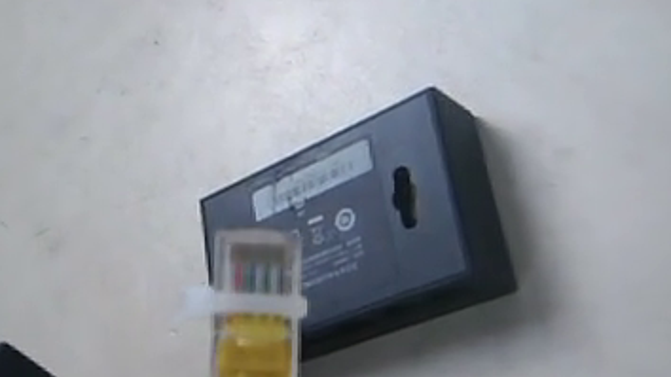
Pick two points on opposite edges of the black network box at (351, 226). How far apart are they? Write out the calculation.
True size: about 5.5 cm
Edges: (323, 139), (387, 333)
Size in pixels = sqrt((387 - 323)^2 + (333 - 139)^2) = 204 px
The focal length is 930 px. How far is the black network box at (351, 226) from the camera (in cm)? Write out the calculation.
Distance from the camera = focal length * true size / size in pixels = 930 * 5.5 / 204 = 25.1 cm
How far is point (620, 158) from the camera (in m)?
0.225
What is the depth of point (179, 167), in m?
0.330
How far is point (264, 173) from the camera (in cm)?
26.6
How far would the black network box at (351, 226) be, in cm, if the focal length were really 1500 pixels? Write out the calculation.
Distance from the camera = focal length * true size / size in pixels = 1500 * 5.5 / 204 = 40.4 cm
